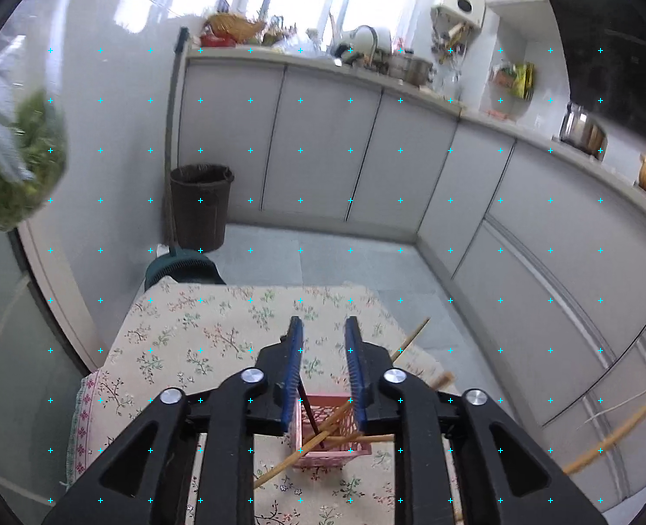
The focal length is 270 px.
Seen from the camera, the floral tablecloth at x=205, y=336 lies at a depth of 398 millimetres.
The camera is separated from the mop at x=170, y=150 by 580 millimetres.
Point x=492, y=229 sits 851 millimetres from the camera.
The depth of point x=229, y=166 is 1037 millimetres.
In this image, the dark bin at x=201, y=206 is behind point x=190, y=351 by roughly 486 millimetres.
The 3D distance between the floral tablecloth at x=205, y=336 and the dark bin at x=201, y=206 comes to 604 millimetres.
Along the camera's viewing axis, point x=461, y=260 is 1021 millimetres out.
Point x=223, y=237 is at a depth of 1055 millimetres.
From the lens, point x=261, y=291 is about 508 millimetres away.
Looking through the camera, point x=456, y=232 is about 1060 millimetres away.
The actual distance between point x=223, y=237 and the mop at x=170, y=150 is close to 512 millimetres.
